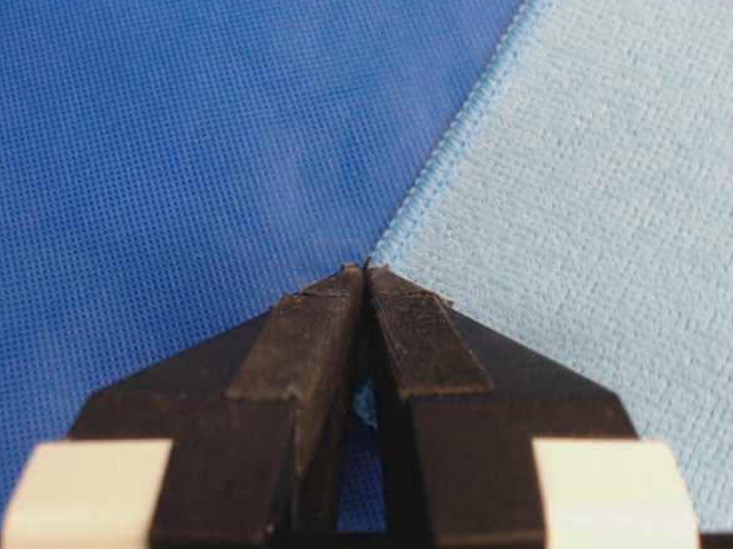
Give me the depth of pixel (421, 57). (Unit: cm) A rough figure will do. Approximately 17 cm.
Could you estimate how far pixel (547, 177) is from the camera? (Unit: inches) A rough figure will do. Close to 6 in.
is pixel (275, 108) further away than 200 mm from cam no
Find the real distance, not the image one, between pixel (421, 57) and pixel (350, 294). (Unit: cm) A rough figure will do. Just about 6 cm.
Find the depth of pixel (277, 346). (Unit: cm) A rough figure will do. Somewhere near 10 cm.
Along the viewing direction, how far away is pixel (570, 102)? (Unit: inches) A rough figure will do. It's 6 in away.
